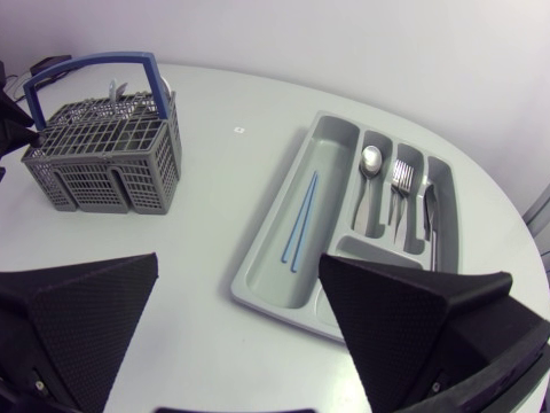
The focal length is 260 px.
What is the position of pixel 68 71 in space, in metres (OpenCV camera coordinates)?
(-0.785, -0.522, 0.668)

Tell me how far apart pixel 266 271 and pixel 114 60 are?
1.013 ft

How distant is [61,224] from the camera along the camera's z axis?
306mm

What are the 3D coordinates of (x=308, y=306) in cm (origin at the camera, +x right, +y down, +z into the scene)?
(3.7, 10.4, 25.7)

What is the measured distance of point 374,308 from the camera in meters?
0.069

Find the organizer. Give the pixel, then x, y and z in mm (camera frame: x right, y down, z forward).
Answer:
[331, 119], at (106, -155, 449)

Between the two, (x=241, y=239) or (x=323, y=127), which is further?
(x=323, y=127)

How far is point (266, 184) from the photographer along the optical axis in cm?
40.4

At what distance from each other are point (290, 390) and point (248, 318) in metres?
0.098

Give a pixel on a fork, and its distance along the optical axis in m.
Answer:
(401,177), 0.428 m

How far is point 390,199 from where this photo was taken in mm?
407

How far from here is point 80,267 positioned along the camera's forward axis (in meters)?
0.055

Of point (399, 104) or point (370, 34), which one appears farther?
point (399, 104)

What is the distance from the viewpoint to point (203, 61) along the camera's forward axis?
2.187ft

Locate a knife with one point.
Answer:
[434,218]

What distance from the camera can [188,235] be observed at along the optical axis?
1.089 feet

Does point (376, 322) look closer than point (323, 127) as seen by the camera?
Yes

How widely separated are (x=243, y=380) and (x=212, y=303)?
0.097m

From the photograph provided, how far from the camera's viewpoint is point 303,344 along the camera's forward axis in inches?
10.32

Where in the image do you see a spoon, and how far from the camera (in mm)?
[369, 162], 431 mm

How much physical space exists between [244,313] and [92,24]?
3.453ft
